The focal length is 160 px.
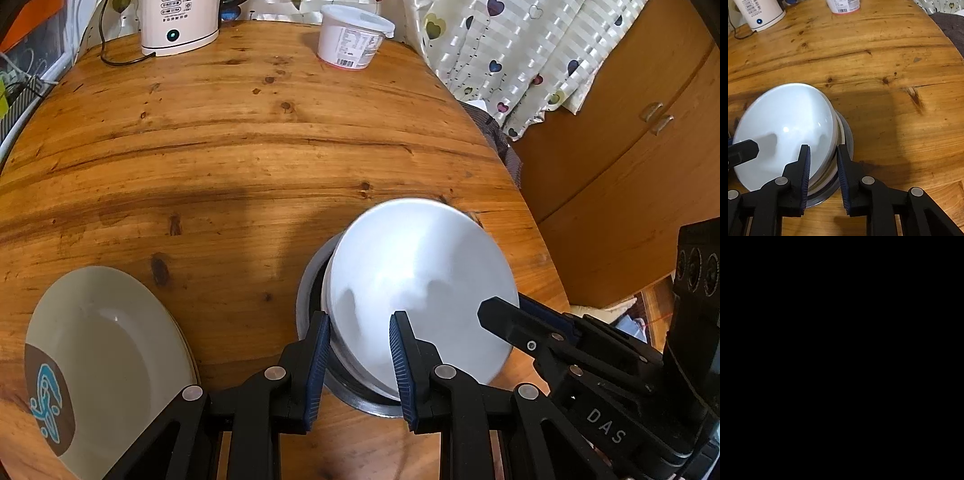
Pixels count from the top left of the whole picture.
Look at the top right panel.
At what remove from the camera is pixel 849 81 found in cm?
25.5

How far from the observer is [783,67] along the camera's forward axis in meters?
0.306

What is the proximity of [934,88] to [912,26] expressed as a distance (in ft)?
0.598

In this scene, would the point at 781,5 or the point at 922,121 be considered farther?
the point at 781,5

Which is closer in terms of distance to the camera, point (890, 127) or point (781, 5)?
point (890, 127)

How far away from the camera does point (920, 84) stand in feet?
0.747

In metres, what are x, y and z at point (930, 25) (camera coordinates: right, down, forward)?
(0.209, -0.208, 0.298)

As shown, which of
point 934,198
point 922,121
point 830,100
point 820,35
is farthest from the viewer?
point 820,35

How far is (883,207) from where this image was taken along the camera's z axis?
63 millimetres

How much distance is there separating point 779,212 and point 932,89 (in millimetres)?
243

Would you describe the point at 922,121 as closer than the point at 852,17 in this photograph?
Yes

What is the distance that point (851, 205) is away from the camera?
71 millimetres

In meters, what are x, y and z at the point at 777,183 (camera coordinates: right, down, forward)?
(-0.034, 0.034, 0.073)

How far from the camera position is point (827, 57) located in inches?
11.57

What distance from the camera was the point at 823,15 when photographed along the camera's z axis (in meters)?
0.395

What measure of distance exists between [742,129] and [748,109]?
0.076ft

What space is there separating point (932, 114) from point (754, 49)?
462mm

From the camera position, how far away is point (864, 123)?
21.5 centimetres

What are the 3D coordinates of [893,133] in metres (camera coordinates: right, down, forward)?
(0.061, 0.020, 0.201)

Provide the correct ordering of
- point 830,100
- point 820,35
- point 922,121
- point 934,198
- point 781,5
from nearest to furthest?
point 934,198 → point 922,121 → point 830,100 → point 820,35 → point 781,5

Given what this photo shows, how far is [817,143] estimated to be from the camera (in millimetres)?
156

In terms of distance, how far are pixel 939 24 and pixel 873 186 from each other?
74.6cm

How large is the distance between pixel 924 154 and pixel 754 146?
190 mm
